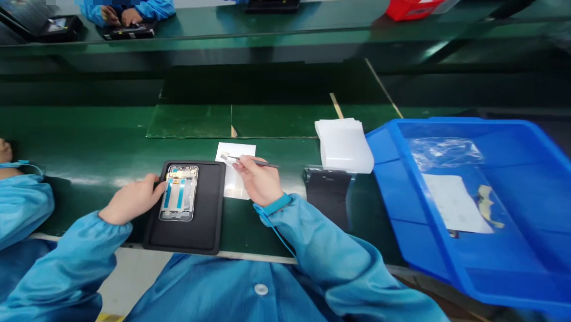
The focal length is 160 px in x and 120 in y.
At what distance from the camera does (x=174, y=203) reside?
0.300m

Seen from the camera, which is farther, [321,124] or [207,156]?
[321,124]

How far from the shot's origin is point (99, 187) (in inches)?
10.38

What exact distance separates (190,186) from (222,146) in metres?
0.155

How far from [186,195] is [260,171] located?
0.190 metres

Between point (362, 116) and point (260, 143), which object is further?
point (362, 116)

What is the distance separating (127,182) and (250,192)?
0.315m

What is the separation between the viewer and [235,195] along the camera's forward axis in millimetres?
363

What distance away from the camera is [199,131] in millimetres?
378

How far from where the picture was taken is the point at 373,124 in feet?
1.713

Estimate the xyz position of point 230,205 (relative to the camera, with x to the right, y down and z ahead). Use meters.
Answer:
(-0.124, 0.142, 0.360)

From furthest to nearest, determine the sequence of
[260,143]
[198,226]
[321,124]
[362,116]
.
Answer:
[362,116] > [321,124] > [260,143] > [198,226]

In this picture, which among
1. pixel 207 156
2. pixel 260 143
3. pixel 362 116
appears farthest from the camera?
pixel 362 116

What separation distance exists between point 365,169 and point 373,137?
3.92 inches

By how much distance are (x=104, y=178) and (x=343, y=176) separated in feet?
1.935

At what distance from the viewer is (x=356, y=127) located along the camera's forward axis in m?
0.490

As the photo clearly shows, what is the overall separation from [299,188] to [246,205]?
0.453 feet

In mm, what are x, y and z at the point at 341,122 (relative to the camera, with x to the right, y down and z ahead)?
(132, -134, 479)

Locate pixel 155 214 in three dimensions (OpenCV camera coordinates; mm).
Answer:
(-278, 167, 282)

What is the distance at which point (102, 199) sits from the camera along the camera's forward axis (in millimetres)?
268

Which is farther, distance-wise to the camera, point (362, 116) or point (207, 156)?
point (362, 116)

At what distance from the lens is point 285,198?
0.305 m

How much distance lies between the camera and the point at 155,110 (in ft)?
1.187
